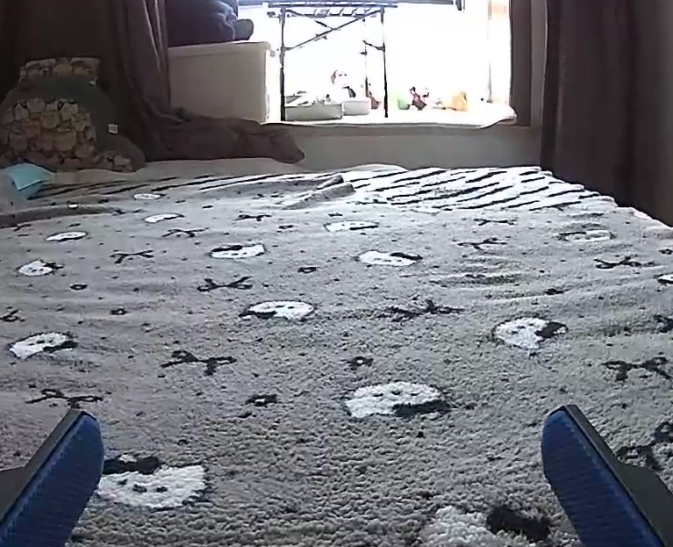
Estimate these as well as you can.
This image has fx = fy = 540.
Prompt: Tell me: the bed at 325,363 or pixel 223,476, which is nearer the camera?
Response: pixel 223,476

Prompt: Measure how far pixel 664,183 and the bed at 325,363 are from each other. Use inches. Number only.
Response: 73.2

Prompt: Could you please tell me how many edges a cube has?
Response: A cube has twelve edges.

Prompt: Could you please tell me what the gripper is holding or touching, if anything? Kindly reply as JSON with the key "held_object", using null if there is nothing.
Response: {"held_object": null}

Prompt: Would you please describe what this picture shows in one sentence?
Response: A gripper's two blue-padded fingers face a fuzzy grey blanket patterned with white animal faces and dark bows, with a bright window and dark curtains in the background.

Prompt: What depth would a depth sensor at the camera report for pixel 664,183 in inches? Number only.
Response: 71.9

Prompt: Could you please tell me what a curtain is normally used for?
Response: A curtain is normally used to block light and give privacy at a window.

